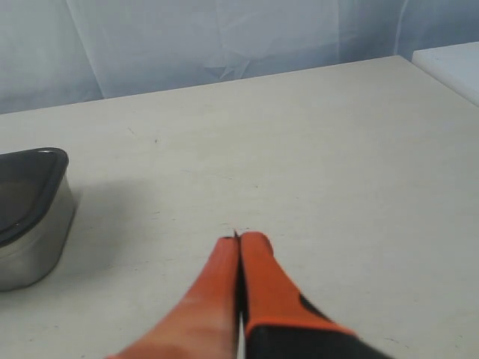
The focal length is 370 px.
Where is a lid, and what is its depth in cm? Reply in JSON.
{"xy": [26, 188], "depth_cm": 33.9}
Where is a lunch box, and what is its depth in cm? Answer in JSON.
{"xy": [31, 238], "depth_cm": 30.8}
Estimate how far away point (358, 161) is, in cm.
43.9
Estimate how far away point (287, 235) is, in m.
0.354
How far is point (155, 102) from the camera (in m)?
0.634
